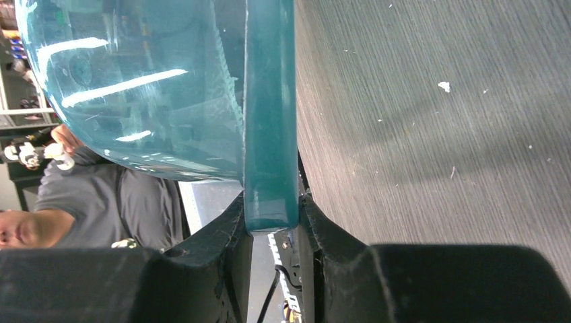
Tell me if the spot at pixel (x=524, y=93) is farther away than the spot at pixel (x=57, y=222). Yes or no?
no
